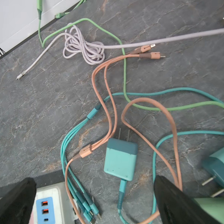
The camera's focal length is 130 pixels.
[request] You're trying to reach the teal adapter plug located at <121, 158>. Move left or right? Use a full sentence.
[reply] For alignment with the teal adapter plug located at <121, 158>, the direction of travel is right.
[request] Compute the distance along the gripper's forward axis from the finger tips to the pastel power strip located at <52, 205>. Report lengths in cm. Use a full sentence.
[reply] Measured along the approach axis, the fingertips are short of the pastel power strip located at <52, 205> by 4.8 centimeters.
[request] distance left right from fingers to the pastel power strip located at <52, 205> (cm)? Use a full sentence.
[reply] Centering the tool tip on the pastel power strip located at <52, 205> calls for a sideways translation of 6.1 centimeters left.
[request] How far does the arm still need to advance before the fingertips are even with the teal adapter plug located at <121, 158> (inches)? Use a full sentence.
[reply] The forward distance from the fingertips along the gripper's pointing direction to the teal adapter plug located at <121, 158> is 2.4 inches.
